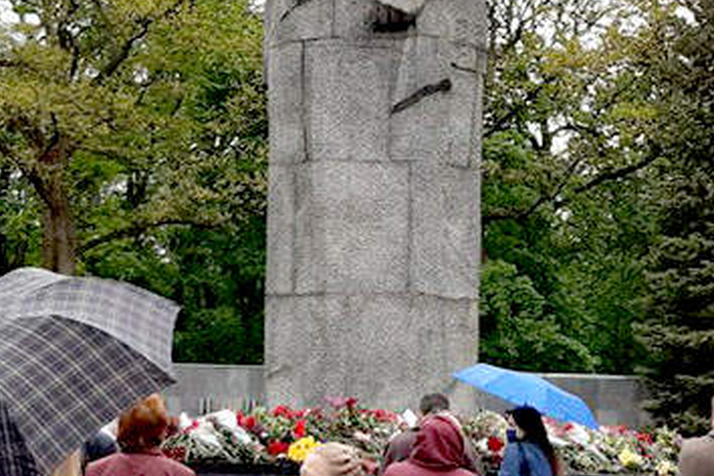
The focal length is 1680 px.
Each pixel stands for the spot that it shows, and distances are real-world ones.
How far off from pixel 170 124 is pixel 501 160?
276 inches

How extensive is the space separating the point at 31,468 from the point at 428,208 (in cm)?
908

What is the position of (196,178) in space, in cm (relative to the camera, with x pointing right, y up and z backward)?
(-334, 125, -3520)

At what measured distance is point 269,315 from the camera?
47.3ft

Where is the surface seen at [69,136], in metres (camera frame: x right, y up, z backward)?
(-5.76, 2.05, -33.92)

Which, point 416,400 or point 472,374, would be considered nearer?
point 472,374

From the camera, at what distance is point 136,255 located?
125 feet

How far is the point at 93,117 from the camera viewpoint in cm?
3349

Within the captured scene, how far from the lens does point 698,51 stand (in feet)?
98.2

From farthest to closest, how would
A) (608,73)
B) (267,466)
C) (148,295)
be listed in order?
(608,73), (267,466), (148,295)

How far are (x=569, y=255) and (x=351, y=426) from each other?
87.3 feet

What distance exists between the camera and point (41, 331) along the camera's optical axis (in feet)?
18.4

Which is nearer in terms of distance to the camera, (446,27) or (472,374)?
(472,374)

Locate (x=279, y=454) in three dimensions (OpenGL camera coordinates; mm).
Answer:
(-581, -1630, -12848)

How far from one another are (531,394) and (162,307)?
4095 millimetres

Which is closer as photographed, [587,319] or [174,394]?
[174,394]

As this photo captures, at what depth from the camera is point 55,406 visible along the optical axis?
5331mm

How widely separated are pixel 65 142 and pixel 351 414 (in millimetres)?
22489

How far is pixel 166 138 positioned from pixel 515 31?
7.95 meters

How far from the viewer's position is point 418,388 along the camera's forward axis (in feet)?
45.8

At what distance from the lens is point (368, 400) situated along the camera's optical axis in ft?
45.7

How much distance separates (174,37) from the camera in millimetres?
35277

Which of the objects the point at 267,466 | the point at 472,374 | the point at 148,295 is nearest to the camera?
the point at 148,295
